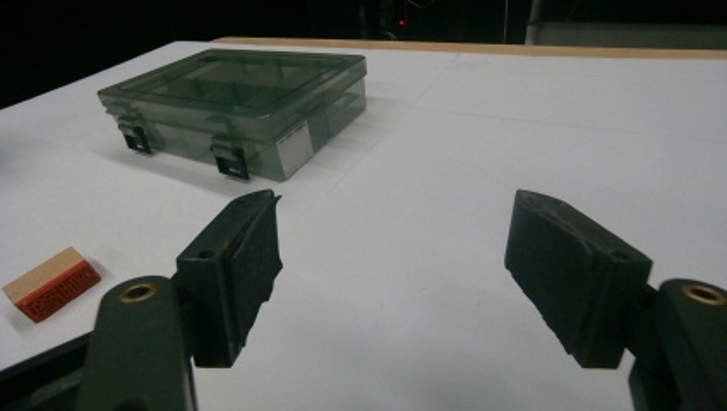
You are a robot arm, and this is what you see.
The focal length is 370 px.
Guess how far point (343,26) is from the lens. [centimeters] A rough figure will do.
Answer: Point (343,26) sits about 152cm away.
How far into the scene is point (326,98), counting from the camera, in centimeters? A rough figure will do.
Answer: Roughly 28cm from the viewpoint.
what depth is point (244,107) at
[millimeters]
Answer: Roughly 247mm from the viewpoint.
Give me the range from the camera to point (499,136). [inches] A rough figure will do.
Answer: Roughly 11in.
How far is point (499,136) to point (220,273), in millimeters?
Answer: Roughly 257mm.
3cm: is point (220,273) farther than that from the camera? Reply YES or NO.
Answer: YES
